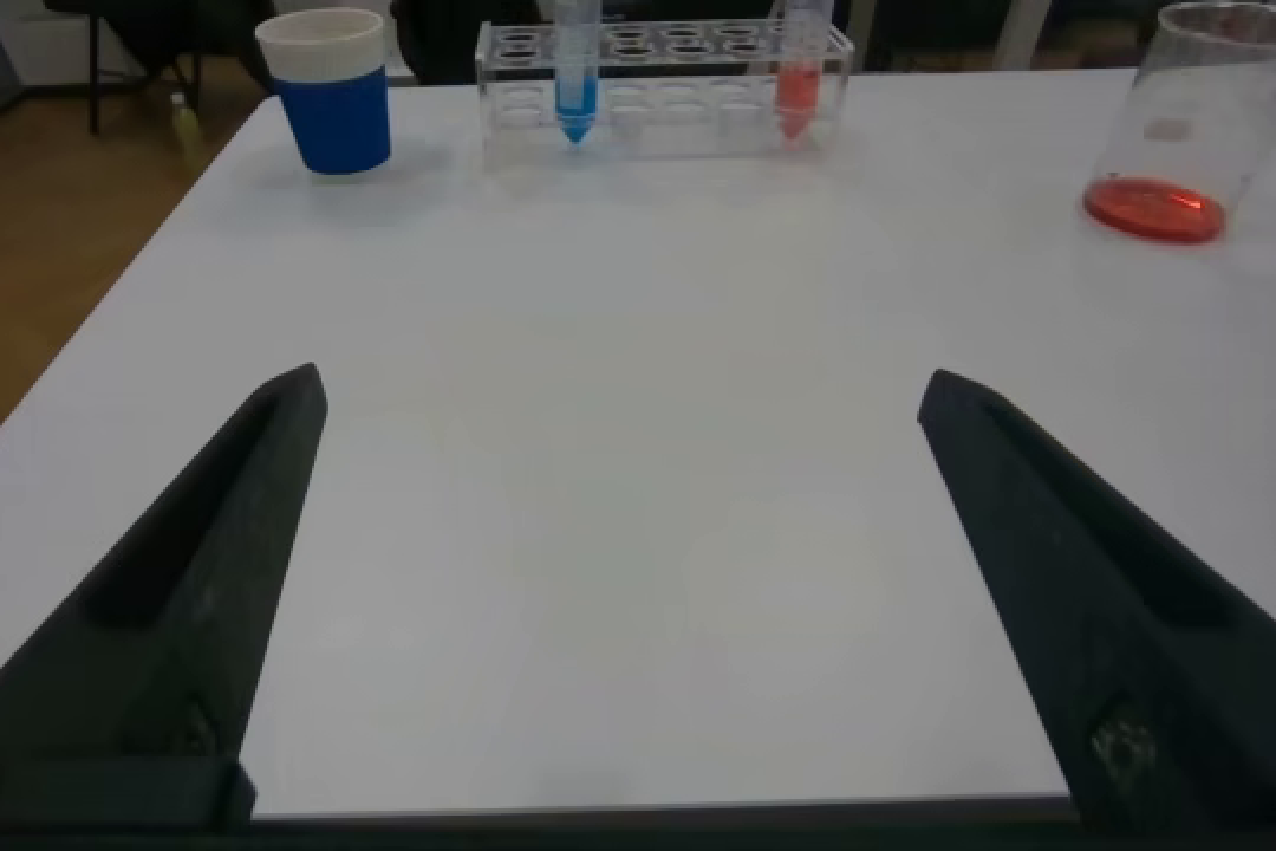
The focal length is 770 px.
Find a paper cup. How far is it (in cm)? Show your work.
Location: (322, 43)
Opposite edges: (278, 93), (386, 88)
Span in pixels = sqrt((386 - 278)^2 + (93 - 88)^2) = 108 px
True span: about 6.7 cm
Depth = focal length * true span / span in pixels = 770 * 6.7 / 108 = 47.8 cm
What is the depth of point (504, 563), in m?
0.28
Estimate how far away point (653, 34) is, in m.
0.53
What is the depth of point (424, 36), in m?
1.32
